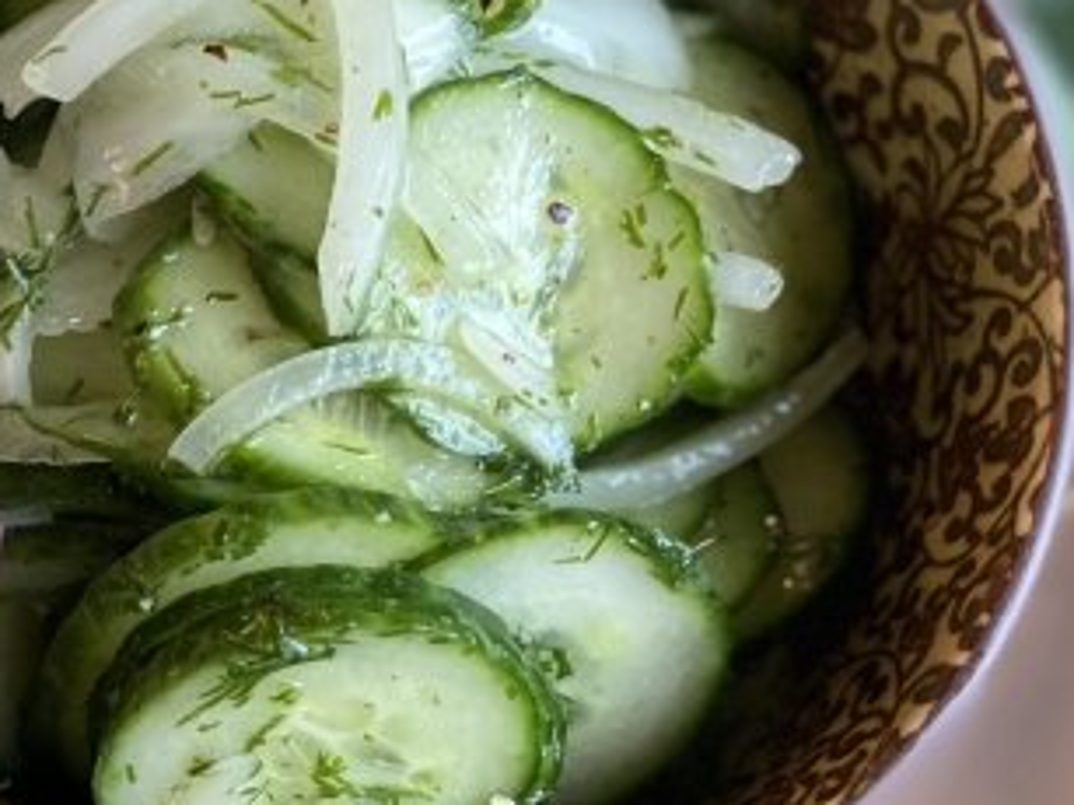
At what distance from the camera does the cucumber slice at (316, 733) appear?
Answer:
about 27.7 centimeters
